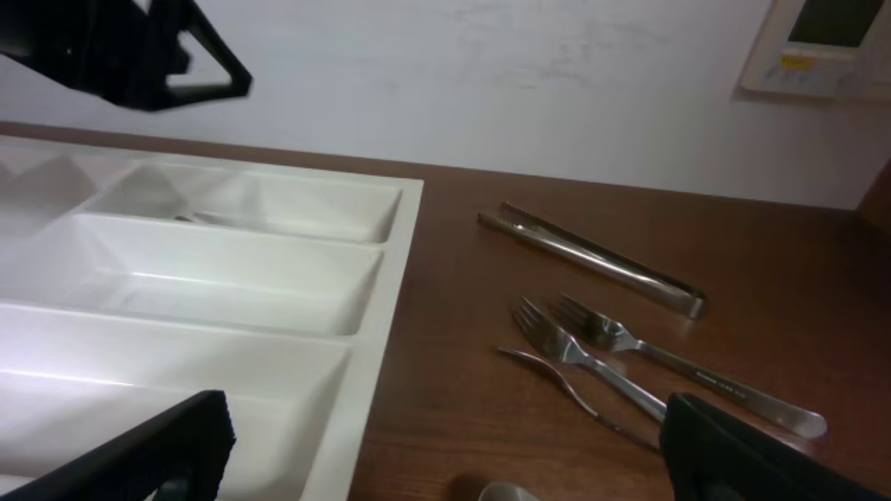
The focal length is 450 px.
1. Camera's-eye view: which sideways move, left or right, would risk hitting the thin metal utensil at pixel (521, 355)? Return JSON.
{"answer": "right"}
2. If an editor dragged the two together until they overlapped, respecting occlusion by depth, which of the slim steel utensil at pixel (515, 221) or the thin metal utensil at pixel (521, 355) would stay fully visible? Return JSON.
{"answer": "the thin metal utensil"}
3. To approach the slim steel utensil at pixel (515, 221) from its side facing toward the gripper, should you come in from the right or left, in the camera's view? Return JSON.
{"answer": "left"}
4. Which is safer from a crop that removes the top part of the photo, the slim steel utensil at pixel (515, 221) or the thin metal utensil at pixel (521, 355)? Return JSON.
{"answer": "the thin metal utensil"}
